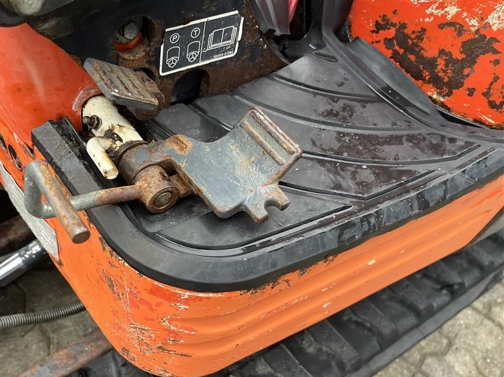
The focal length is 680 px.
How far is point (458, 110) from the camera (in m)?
1.061
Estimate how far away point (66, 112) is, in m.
0.863
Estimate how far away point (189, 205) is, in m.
0.836
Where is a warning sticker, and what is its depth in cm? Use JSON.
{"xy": [200, 42], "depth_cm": 89.2}
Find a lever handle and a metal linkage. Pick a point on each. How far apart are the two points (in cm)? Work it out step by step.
Lever handle: at (52, 200), depth: about 67.9 cm
Metal linkage: at (189, 170), depth: about 81.8 cm
Gap in the image plane: about 14.5 cm
Depth gap = 81.8 - 67.9 = 13.9 cm
Distance = sqrt(gap in the image plane^2 + depth gap^2) = sqrt(14.5^2 + 13.9^2) = 20.1 cm
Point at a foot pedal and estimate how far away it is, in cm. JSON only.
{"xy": [126, 87], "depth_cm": 79.0}
